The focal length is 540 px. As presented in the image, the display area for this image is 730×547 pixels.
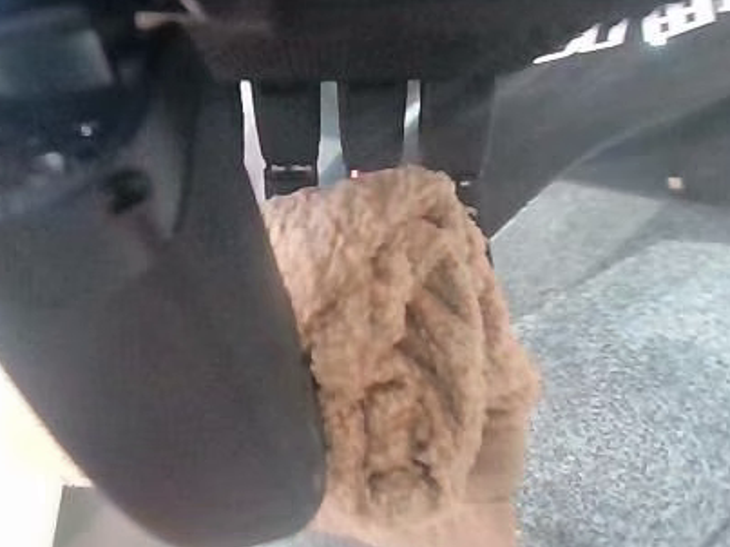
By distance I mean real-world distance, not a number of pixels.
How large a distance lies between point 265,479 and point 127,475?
1.7cm

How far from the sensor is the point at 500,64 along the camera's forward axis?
0.072m

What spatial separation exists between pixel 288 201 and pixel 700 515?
0.433 m

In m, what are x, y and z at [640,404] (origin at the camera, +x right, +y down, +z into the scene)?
(0.213, 0.102, 0.460)

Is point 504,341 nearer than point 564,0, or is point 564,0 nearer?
point 564,0

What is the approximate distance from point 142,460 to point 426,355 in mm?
46

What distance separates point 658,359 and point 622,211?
0.460ft

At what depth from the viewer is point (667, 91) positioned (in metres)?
0.186

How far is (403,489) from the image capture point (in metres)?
0.092

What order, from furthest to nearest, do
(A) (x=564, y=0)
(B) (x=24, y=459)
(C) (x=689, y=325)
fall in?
(C) (x=689, y=325)
(B) (x=24, y=459)
(A) (x=564, y=0)

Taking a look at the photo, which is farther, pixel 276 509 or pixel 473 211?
pixel 473 211

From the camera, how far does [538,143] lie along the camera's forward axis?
0.191 meters

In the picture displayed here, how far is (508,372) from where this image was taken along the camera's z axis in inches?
4.13

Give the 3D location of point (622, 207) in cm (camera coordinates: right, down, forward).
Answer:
(23.5, -6.2, 52.7)

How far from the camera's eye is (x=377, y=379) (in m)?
0.090

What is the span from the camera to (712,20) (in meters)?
0.167

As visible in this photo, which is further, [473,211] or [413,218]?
[473,211]

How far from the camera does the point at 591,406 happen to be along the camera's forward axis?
48.1cm

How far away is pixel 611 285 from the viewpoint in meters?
0.507

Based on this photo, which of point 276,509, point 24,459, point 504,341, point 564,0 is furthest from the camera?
point 24,459

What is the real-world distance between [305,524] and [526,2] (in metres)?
0.074

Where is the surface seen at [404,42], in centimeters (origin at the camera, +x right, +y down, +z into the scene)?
(0.5, -2.7, 6.3)

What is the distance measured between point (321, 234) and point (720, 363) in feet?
1.442
